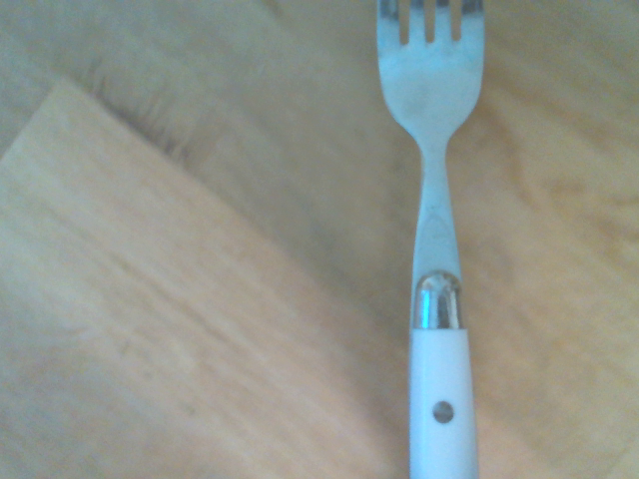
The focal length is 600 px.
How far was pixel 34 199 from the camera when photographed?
0.18 m

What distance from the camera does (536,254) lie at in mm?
168

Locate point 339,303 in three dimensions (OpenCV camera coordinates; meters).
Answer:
(0.005, 0.020, 0.171)

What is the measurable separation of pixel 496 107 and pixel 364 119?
3.7 centimetres

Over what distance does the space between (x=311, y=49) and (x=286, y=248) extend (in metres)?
0.06

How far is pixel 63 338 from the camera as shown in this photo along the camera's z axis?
17.6 cm

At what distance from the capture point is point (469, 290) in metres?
0.17

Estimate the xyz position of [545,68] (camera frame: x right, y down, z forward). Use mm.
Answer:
(62, -46, 170)

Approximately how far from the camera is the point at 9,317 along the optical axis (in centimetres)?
17.8

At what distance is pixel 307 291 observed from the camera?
172 mm

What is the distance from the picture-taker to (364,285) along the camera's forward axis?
0.560 feet

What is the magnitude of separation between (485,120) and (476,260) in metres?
0.04

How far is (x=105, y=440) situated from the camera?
6.78 inches

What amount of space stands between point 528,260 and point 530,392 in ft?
0.12
